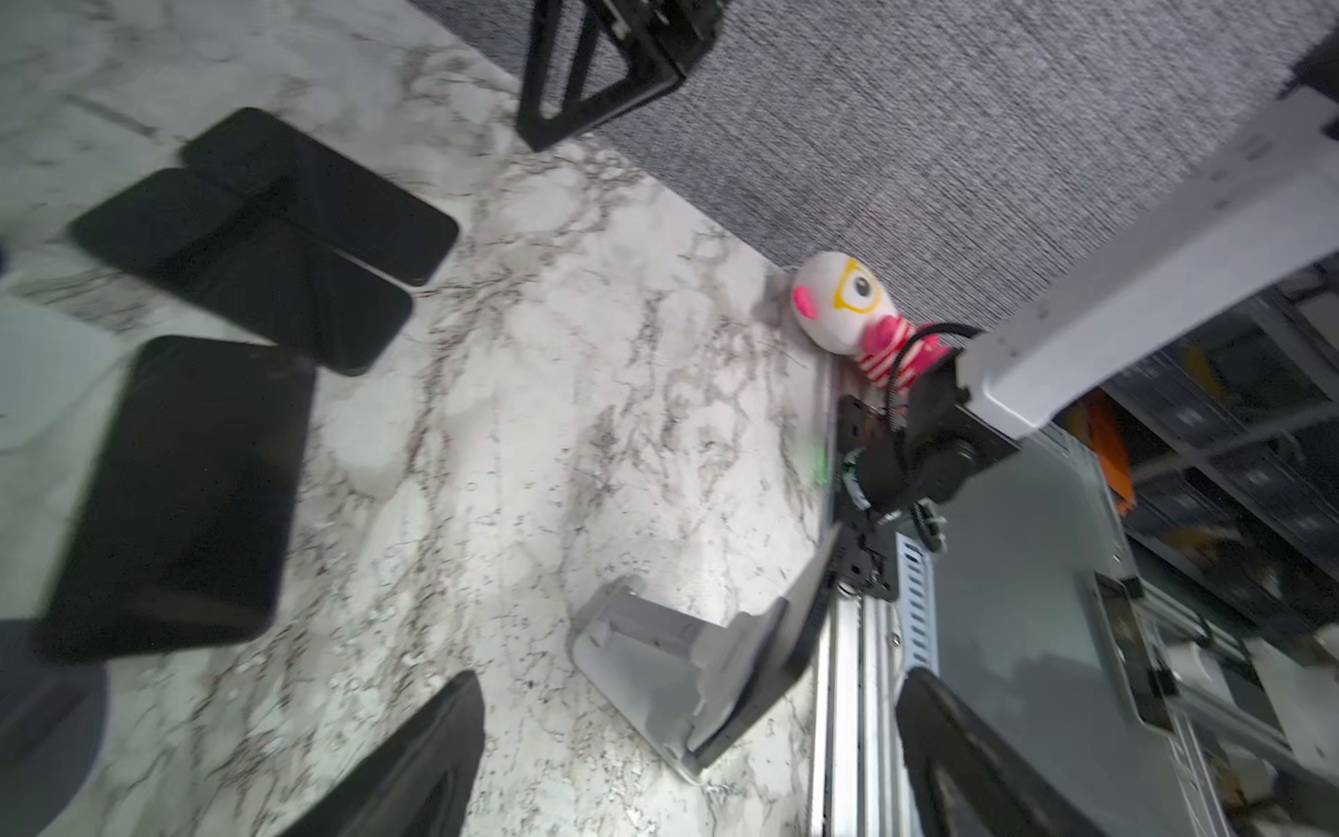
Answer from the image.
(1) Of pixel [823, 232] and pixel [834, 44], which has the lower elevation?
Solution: Pixel [823, 232].
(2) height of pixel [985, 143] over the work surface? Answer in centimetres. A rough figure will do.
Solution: 20 cm.
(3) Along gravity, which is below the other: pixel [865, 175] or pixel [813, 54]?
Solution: Pixel [865, 175].
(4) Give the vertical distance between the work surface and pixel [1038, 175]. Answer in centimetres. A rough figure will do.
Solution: 21 cm.
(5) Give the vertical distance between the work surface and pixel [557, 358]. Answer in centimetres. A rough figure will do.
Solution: 0 cm.
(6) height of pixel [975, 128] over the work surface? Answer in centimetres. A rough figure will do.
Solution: 20 cm.
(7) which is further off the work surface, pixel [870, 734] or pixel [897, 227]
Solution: Pixel [897, 227].
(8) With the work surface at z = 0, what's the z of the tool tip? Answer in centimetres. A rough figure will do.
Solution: 20 cm.
